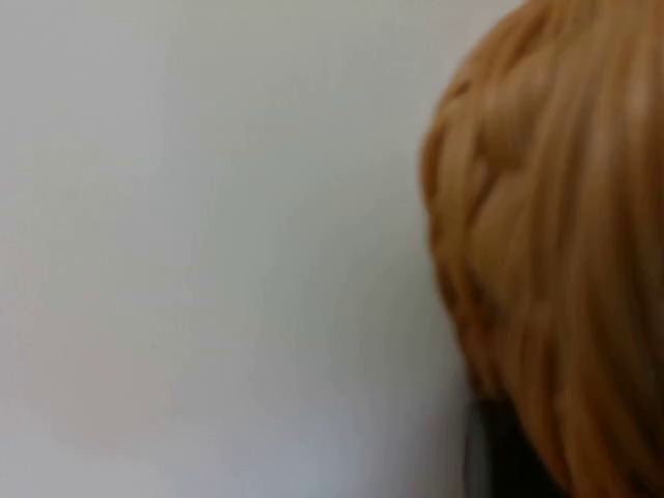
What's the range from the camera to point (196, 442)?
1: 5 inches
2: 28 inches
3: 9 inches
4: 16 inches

1

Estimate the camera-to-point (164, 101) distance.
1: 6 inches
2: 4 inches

2

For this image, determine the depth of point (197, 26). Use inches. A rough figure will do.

4 inches

